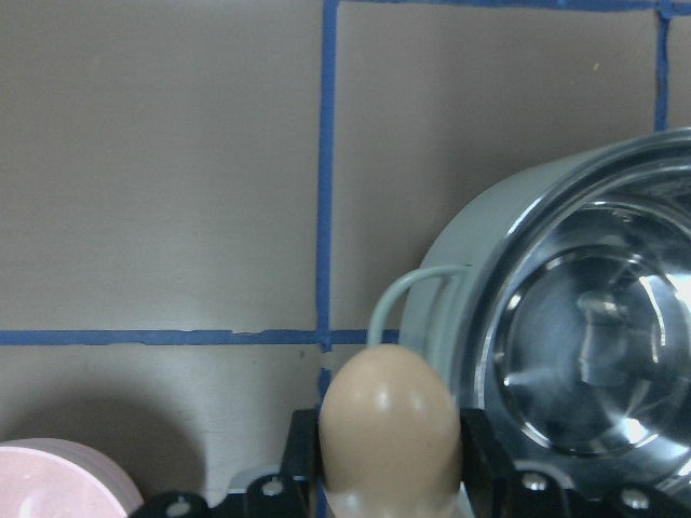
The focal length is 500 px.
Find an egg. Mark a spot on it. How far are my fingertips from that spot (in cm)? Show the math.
Where the fingertips would meet: pixel (387, 440), depth ≈ 16.0 cm
Egg: pixel (390, 421), depth ≈ 13.7 cm
Ahead = object depth − fingertip depth = 13.7 − 16.0 = -2.3 cm
Right of the fingertips ≈ -0.1 cm
Down from the fingertips ≈ -1.4 cm
Total distance = √(ahead² + right² + down²) = √((-2.3)² + (-0.1)² + (-1.4)²) = 2.7 cm
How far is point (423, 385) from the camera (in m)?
0.14
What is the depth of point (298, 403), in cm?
34.7
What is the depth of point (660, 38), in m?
0.36
